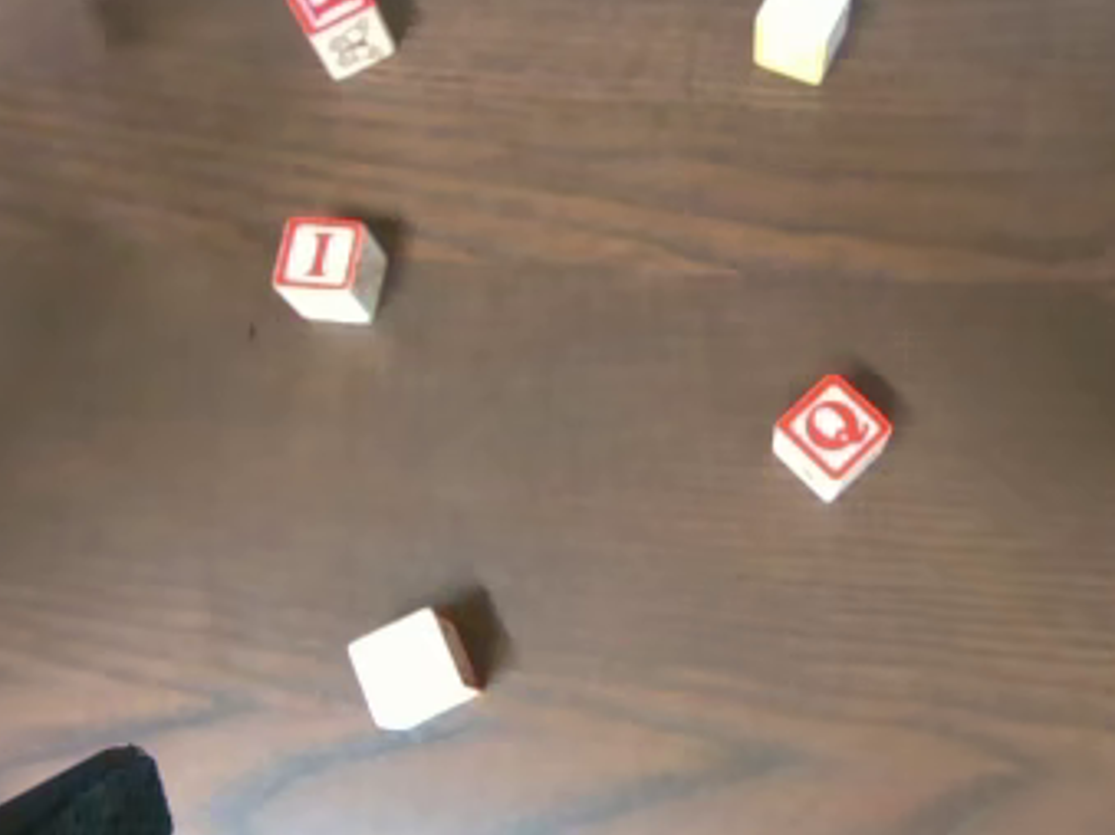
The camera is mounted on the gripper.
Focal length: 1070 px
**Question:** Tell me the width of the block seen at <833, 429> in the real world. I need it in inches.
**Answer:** 1.4

